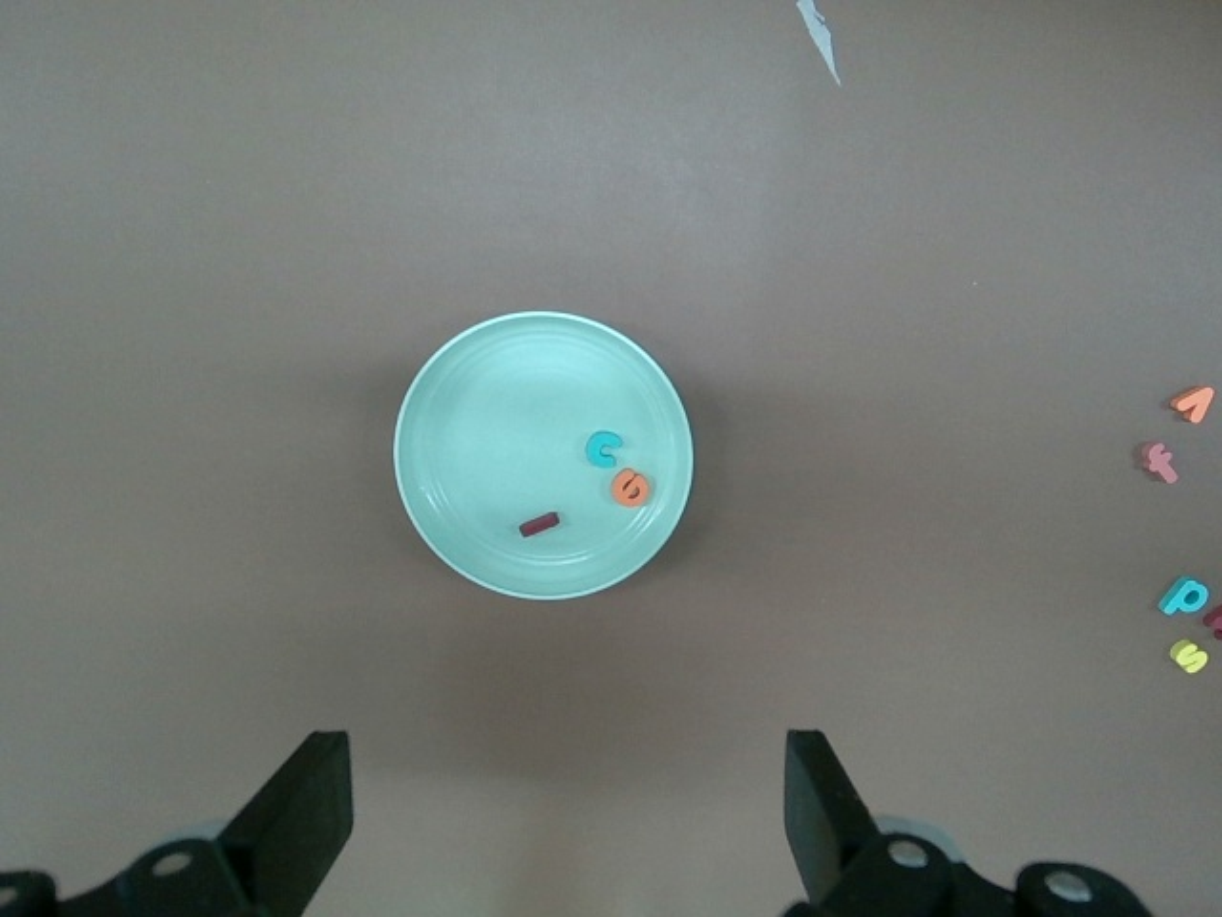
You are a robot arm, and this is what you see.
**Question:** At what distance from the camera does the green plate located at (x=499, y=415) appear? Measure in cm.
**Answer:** The green plate located at (x=499, y=415) appears at a camera distance of 50.4 centimeters.

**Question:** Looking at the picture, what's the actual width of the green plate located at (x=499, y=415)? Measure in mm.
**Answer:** The real width of the green plate located at (x=499, y=415) is roughly 197 millimeters.

